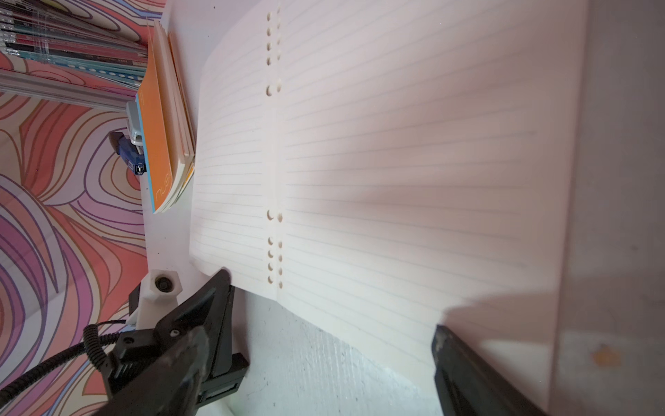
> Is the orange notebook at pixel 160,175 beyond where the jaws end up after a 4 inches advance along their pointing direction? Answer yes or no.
Yes
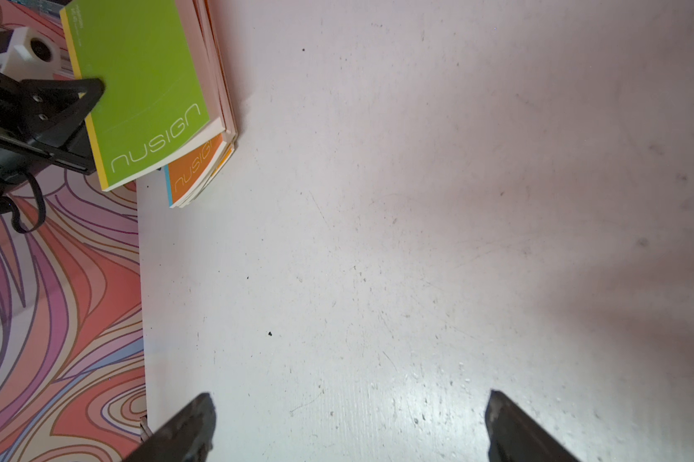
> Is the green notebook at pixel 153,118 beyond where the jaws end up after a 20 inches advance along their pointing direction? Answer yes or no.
No
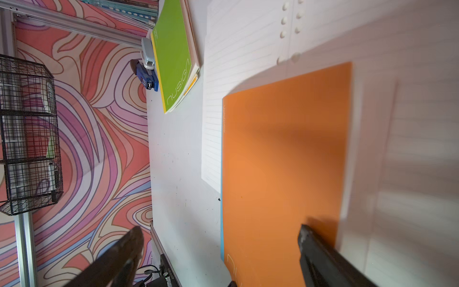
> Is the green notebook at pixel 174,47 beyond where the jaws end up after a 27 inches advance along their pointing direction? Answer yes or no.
No
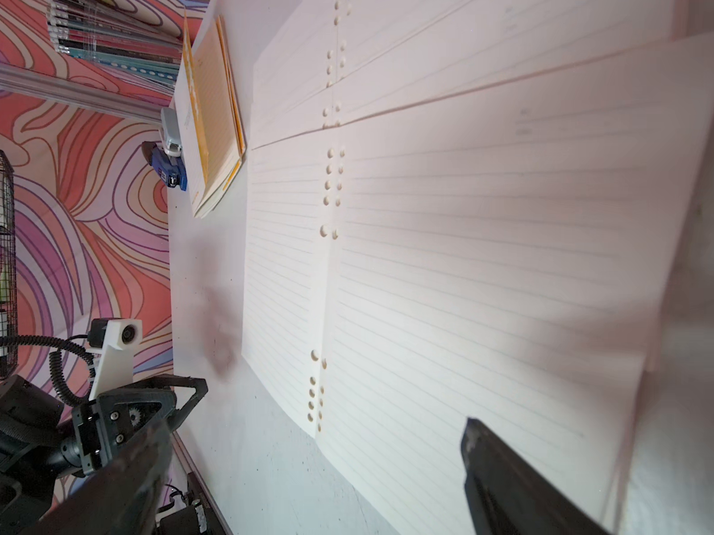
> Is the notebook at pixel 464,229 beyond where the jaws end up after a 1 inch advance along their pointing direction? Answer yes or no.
Yes
